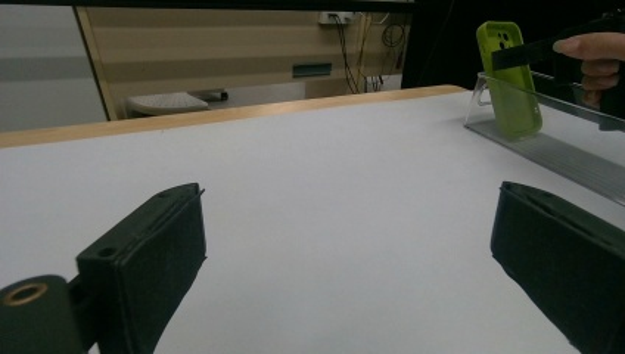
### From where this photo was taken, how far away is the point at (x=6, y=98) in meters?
1.078 meters

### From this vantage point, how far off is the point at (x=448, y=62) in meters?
1.394 meters

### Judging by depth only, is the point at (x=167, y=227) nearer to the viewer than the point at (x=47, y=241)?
Yes

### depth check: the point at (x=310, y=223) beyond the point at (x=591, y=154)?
No

